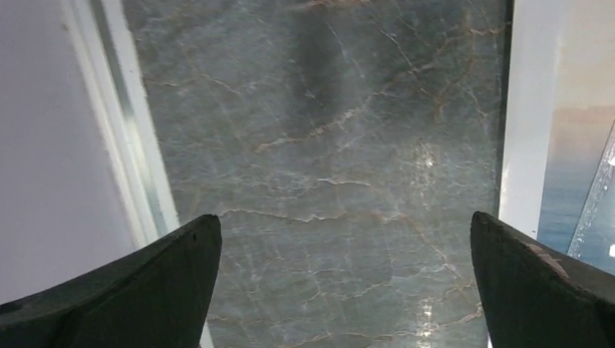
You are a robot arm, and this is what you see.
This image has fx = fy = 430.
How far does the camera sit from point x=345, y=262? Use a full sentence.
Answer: From the lens, point x=345, y=262 is about 22.6 centimeters away.
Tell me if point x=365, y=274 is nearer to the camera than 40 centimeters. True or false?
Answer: True.
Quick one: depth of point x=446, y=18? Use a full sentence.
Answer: Looking through the camera, point x=446, y=18 is about 16.0 centimeters away.
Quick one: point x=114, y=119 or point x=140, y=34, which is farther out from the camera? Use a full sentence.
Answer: In terms of distance to the camera, between point x=140, y=34 and point x=114, y=119 the larger belongs to point x=114, y=119.
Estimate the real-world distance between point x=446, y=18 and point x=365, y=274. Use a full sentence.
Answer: distance from point x=446, y=18 to point x=365, y=274 is roughly 13.1 centimeters
